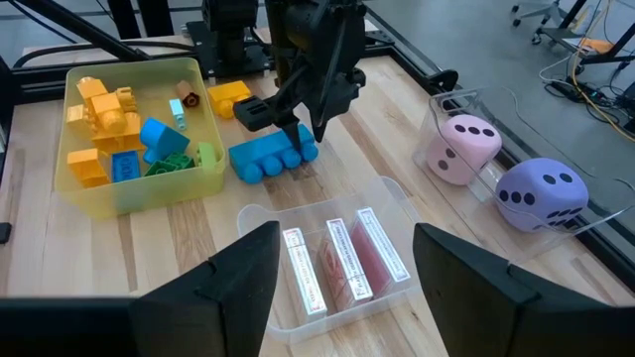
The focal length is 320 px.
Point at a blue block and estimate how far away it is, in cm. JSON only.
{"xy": [261, 157], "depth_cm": 46.0}
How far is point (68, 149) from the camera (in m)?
0.40
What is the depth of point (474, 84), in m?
2.54
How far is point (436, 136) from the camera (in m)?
0.48
